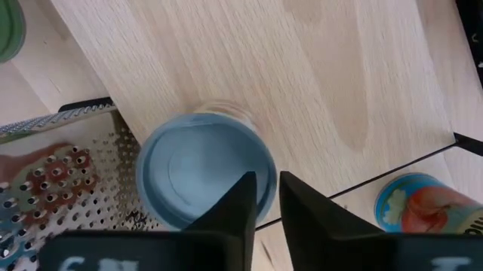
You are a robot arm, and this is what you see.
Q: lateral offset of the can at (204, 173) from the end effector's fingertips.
Looks like 2.8 centimetres left.
